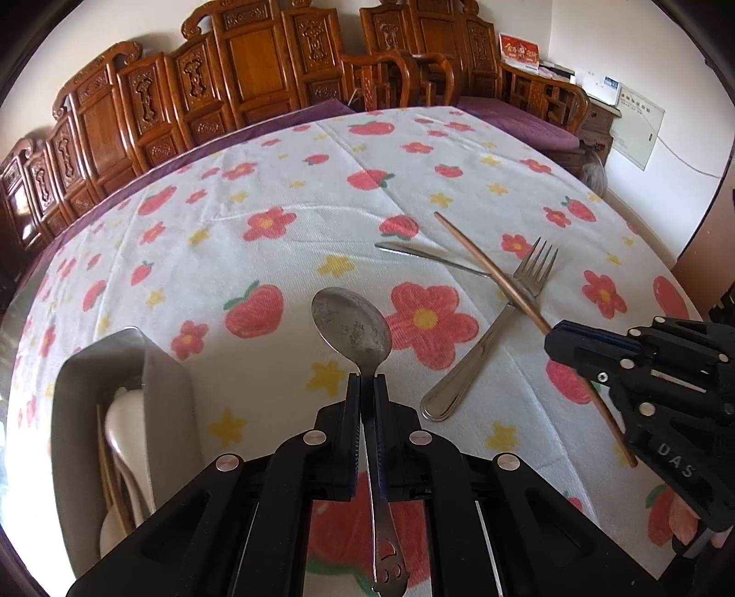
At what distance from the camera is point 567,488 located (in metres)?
0.12

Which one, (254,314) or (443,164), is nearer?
(254,314)

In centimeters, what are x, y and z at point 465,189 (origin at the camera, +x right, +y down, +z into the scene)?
(11.1, -13.8, 28.3)

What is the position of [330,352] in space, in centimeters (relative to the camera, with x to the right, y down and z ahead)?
(-2.4, 2.5, 18.0)

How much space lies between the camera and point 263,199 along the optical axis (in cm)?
29.4

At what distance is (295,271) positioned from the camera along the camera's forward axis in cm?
22.2

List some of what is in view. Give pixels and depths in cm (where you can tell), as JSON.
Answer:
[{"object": "white spoon", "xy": [122, 427]}, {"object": "large steel spoon", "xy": [352, 324]}, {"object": "grey utensil holder", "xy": [156, 404], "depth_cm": 11.5}]

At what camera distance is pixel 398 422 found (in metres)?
0.09

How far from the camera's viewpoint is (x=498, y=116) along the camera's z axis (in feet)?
2.37

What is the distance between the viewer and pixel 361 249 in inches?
9.16

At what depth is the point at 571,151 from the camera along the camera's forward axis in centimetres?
72.8

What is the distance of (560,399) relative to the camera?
14.9cm

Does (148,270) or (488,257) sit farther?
(148,270)

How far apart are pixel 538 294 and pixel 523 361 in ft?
0.21

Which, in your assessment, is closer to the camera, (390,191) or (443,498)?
(443,498)

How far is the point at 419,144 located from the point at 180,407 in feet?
1.39

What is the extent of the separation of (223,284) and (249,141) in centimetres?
38.2

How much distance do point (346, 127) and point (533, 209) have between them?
13.48 inches
